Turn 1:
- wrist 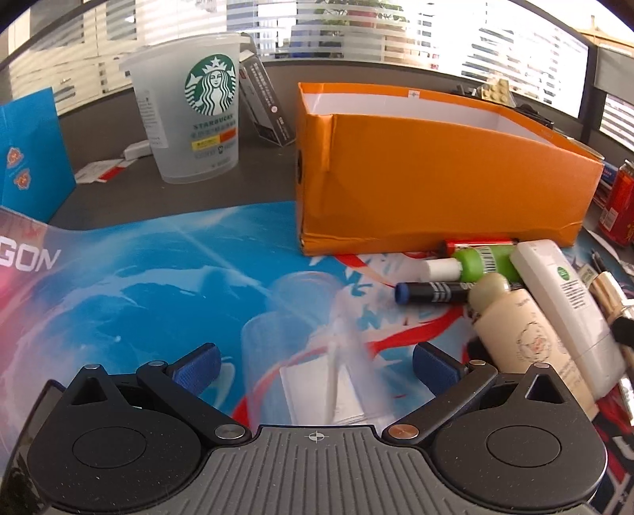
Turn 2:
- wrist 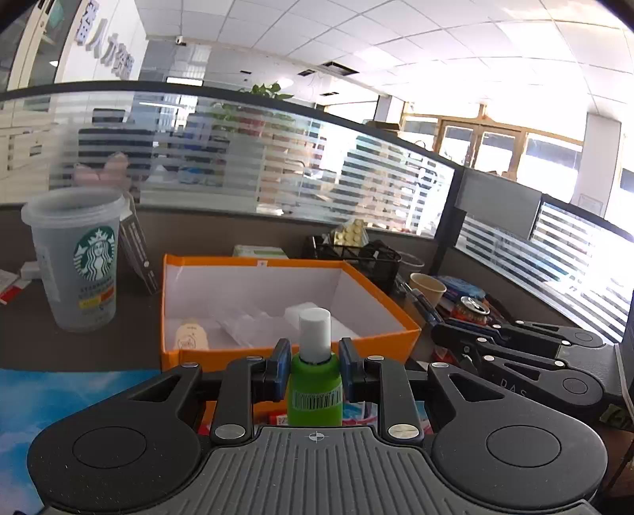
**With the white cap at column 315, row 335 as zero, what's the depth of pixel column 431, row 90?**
3825 mm

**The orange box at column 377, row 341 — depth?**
304 mm

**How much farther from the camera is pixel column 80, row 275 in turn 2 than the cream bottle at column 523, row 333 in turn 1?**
153 mm

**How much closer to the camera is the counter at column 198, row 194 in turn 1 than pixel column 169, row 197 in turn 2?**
162 mm

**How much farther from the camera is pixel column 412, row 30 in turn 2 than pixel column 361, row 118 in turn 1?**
2018 mm

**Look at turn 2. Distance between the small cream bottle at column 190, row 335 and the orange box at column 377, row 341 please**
217 mm

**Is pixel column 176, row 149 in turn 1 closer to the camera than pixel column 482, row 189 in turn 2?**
yes

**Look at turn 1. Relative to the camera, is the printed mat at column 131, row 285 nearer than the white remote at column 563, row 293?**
no

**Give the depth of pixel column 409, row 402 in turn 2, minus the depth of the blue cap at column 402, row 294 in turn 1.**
-104 mm

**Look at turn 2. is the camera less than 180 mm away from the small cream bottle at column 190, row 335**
no

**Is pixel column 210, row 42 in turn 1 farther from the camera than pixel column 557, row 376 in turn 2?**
yes

